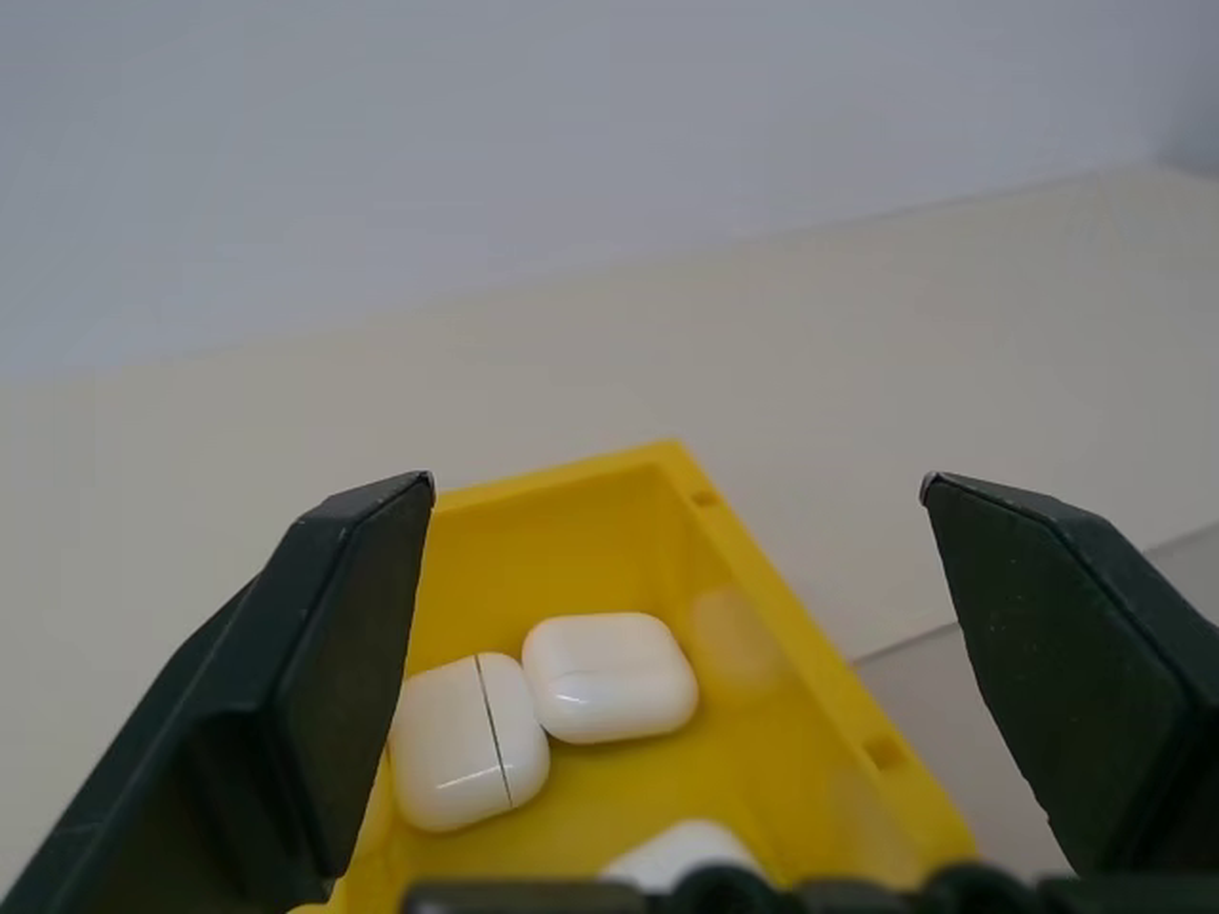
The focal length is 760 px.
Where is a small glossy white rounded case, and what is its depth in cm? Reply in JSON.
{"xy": [608, 676], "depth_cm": 21.1}
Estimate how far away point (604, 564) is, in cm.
23.3
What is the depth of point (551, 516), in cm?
22.3
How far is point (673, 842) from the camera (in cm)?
18.7
